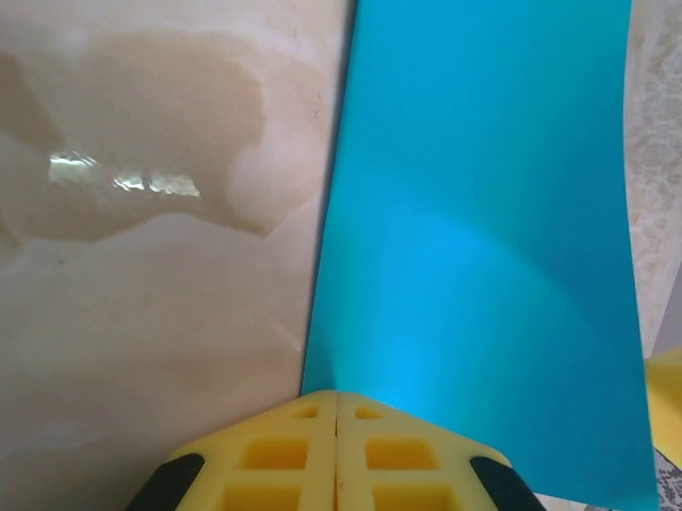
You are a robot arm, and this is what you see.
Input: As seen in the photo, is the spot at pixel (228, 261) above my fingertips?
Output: Yep
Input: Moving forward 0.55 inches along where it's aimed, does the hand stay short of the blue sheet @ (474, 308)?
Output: Yep
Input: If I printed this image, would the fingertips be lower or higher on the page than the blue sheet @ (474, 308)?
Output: Lower
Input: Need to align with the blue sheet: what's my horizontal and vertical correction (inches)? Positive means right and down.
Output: (1.4, -0.5)
